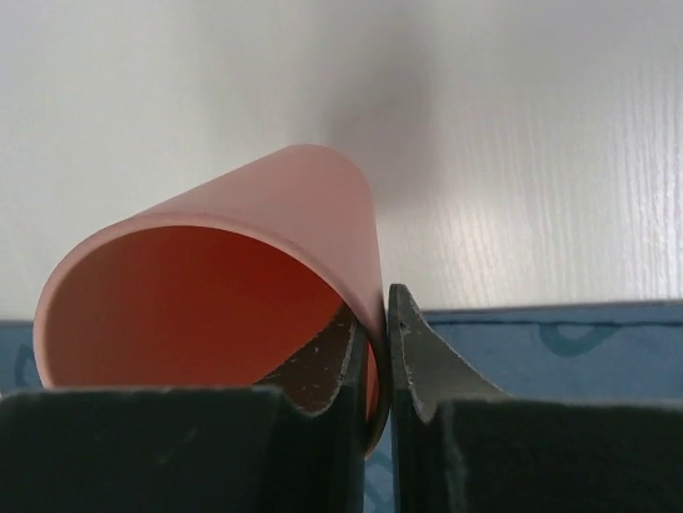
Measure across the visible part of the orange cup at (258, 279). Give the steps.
Real size ≈ 7.4 cm
Edge pixels: (77, 246), (381, 303)
Size in the image = sqrt((381 - 77)^2 + (303 - 246)^2) = 309 px
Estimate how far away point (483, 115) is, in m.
0.233
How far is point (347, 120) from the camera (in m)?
0.251
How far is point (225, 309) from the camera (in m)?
0.186
